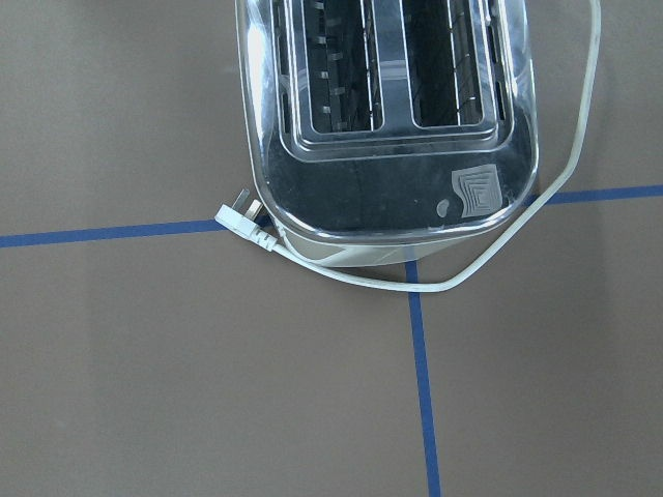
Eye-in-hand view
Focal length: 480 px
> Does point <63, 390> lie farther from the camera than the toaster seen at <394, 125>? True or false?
True.
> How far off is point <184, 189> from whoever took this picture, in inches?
17.0 in.
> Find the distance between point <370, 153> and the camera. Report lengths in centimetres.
24.8 cm.
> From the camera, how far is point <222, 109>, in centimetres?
44.0 cm.
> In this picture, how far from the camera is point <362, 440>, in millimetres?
411 mm.
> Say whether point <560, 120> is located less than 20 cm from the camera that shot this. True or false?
False.
